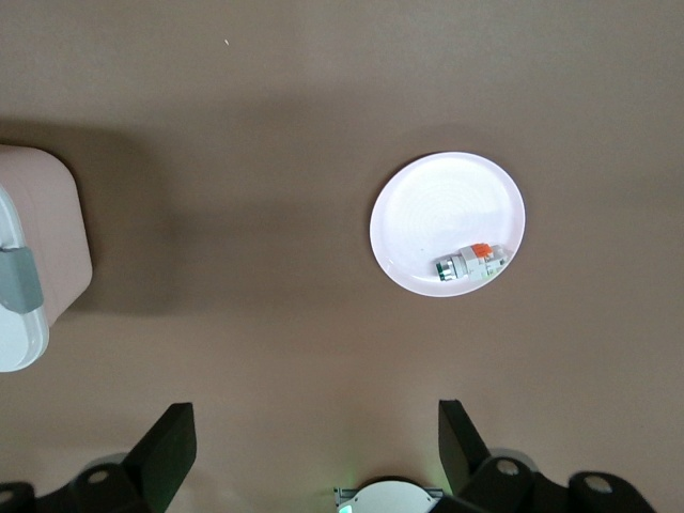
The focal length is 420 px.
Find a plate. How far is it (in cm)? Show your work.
Pixel: (452, 200)
Edge pixels: (370, 224), (524, 224)
Size in the image = 524 - 370 = 154 px
Real size ≈ 18.6 cm
Distance from the camera = focal length · real size / size in the image = 420 · 18.6 / 154 = 50.7 cm
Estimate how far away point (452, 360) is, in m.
0.598
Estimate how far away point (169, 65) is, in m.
0.448
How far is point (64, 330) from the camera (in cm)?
60.1
